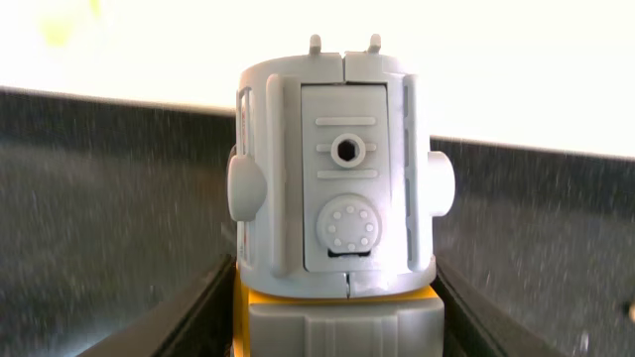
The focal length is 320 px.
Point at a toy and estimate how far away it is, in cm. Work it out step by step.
Location: (340, 183)
Endpoints: (228, 195), (452, 195)
Size in pixels = 452 - 228 = 224 px
True size ~ 5.3 cm
Depth = focal length * true size / size in pixels = 320 * 5.3 / 224 = 7.6 cm
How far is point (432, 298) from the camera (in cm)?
7.2
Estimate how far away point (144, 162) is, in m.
0.28
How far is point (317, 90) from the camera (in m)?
0.07
